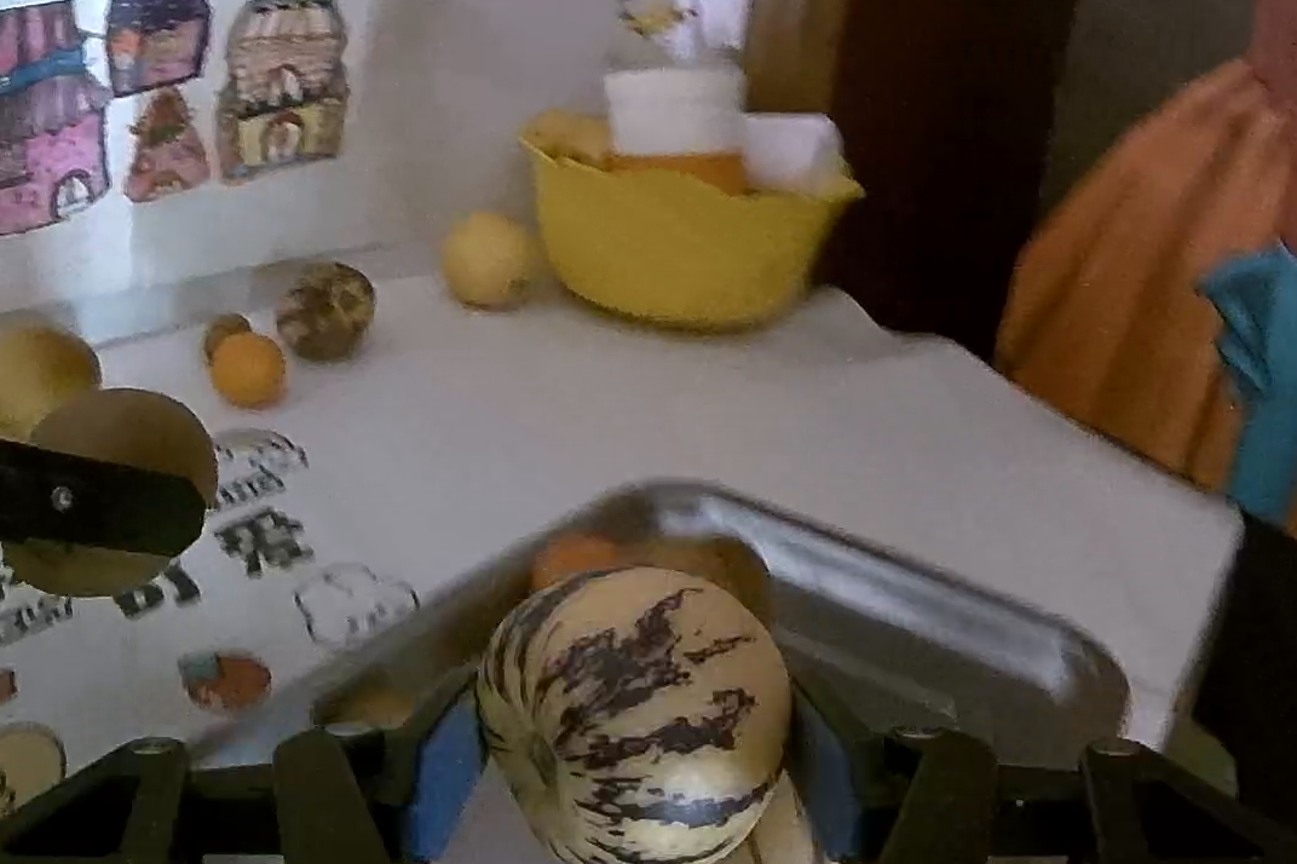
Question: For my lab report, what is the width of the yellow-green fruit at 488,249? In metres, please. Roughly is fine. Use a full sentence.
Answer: Width-wise, the yellow-green fruit at 488,249 comes in at 0.06 m.

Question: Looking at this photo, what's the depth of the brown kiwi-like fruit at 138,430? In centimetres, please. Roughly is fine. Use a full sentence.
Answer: Seen from the camera, the brown kiwi-like fruit at 138,430 lies at a depth of 20 cm.

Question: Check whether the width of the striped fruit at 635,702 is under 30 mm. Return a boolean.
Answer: false

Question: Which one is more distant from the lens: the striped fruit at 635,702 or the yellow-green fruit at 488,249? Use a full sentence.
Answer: Of the striped fruit at 635,702 and the yellow-green fruit at 488,249, the one sitting further away is the yellow-green fruit.

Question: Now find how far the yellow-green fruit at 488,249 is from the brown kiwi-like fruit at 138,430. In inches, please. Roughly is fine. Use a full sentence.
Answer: Measured point to point, the brown kiwi-like fruit at 138,430 and the yellow-green fruit at 488,249 are 13 in apart.

